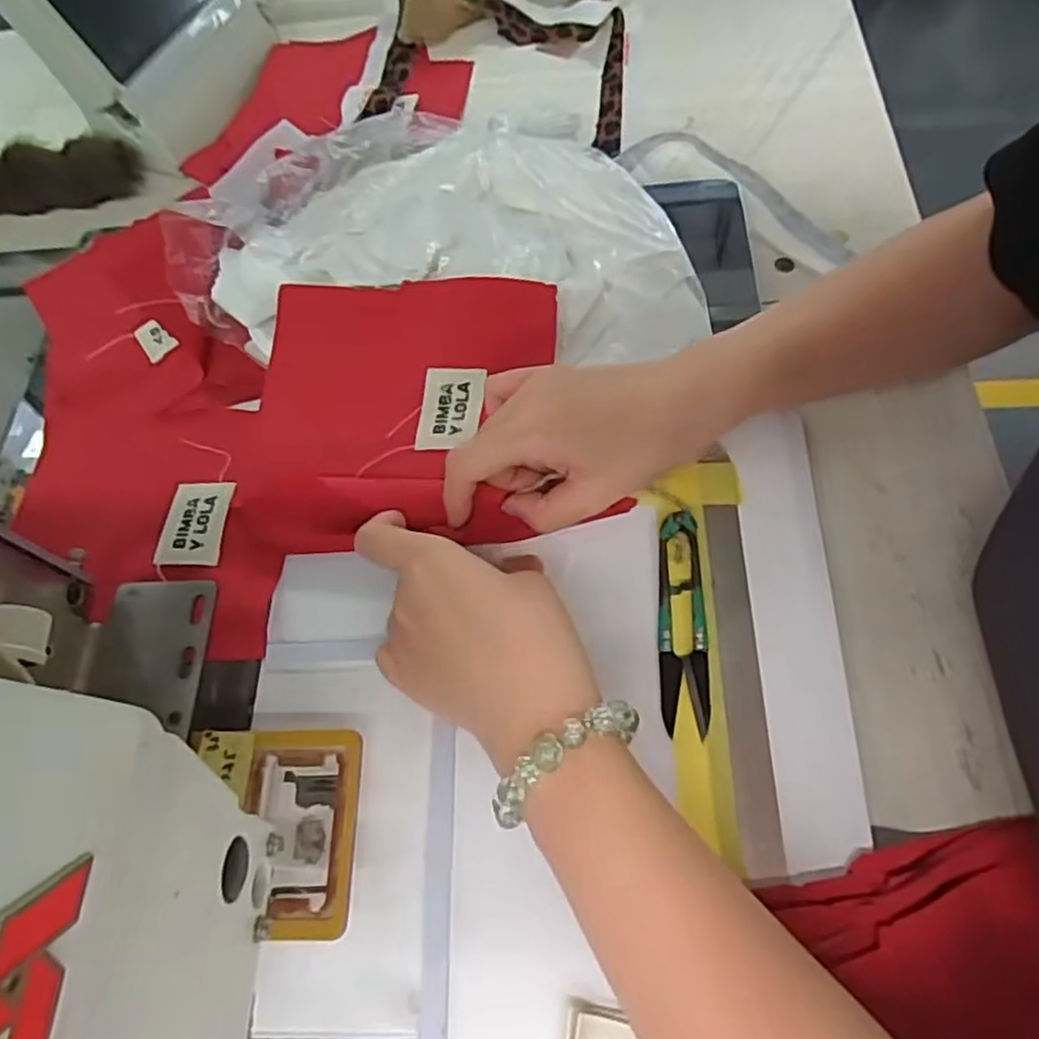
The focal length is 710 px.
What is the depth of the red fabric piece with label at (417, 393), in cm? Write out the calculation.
Edge pixels: (269, 359), (555, 359)
Real size ≈ 15.7 cm
Size in pixels = 555 - 269 = 286 px
Distance = focal length * real size / size in pixels = 710 * 15.7 / 286 = 39.0 cm
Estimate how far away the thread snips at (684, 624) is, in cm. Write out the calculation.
Edge pixels: (691, 513), (699, 739)
Real size ≈ 10.7 cm
Size in pixels = sqrt((699 - 691)^2 + (739 - 513)^2) = 226 px
Distance = focal length * real size / size in pixels = 710 * 10.7 / 226 = 33.6 cm
